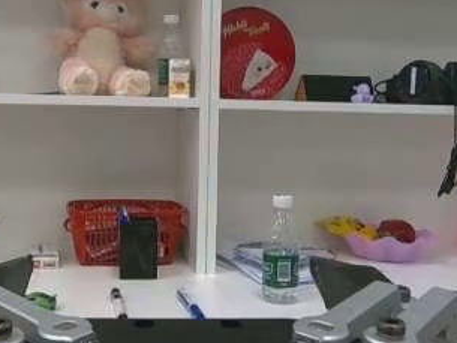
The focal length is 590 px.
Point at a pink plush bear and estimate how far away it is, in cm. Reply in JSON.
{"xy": [102, 45], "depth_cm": 122.5}
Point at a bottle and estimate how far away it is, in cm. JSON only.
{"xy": [279, 256], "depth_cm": 95.5}
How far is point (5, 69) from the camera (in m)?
1.316
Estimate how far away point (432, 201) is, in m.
1.458
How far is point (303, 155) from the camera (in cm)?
141.2
